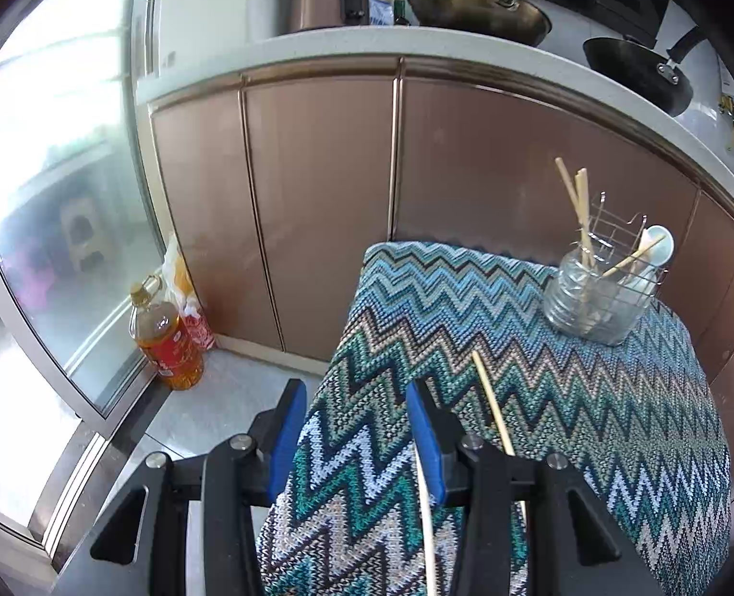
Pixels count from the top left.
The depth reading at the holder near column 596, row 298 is 26.7 cm.
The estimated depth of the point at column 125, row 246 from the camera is 67.0 cm.
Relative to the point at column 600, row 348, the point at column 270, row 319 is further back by 42.0 cm.
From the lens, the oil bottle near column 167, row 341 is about 62.9 cm away.
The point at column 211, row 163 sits 47.6 cm from the camera.
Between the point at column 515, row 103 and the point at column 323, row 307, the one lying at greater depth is the point at column 323, row 307.
